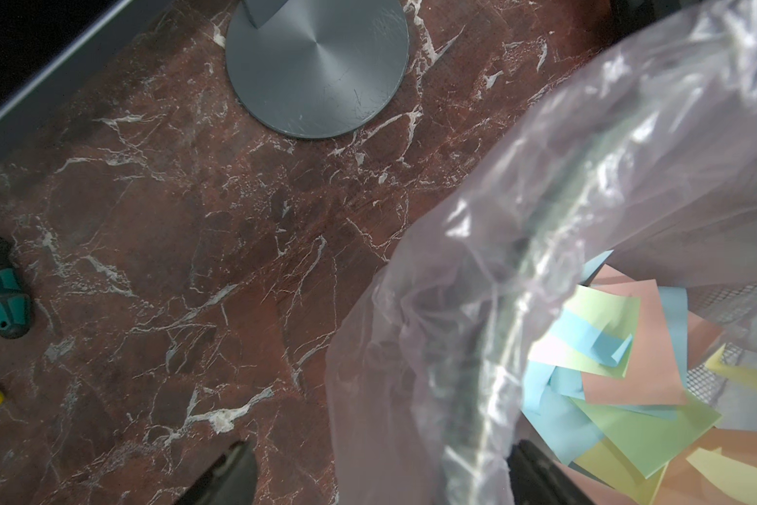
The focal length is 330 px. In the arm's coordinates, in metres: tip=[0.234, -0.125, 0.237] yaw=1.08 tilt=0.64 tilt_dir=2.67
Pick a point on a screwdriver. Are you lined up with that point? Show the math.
Screwdriver: at (2, 290)
Going straight down, the gripper lands at: (384, 364)
Offset right in the picture: about -0.366 m
Offset up in the picture: about 0.067 m
Picture right, in the arm's axes = (cos(yaw), sin(yaw)) = (cos(1.08), sin(1.08)) = (0.471, 0.882)
Picture up, in the arm's axes = (-sin(yaw), cos(yaw)) = (-0.882, 0.471)
Move = offset right * picture right + offset up * picture up = -0.366 * (0.471, 0.882) + 0.067 * (-0.882, 0.471) = (-0.231, -0.291) m
Target = tip + move = (0.234, -0.125) + (-0.231, -0.291) = (0.003, -0.416) m
Length of the move = sqrt((-0.231)^2 + (-0.291)^2) = 0.372 m
Lined up (within 0.02 m)? 0.372 >= 0.02, so no
